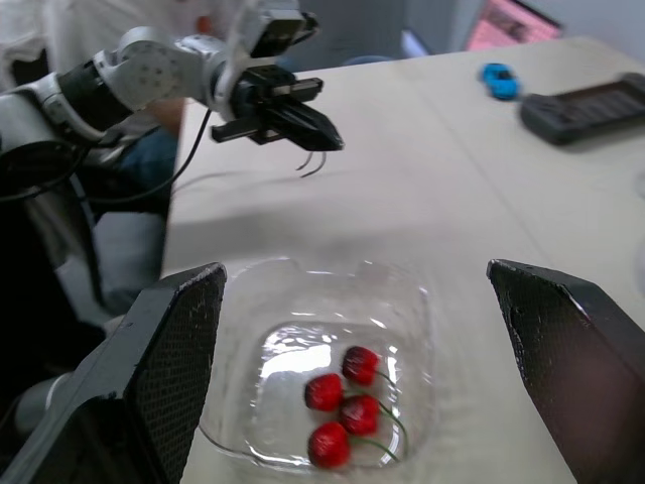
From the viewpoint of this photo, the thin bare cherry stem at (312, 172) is 51 cm away.
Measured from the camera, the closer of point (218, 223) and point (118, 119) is point (118, 119).
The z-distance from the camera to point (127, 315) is 7 cm.
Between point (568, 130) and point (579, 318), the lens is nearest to point (579, 318).
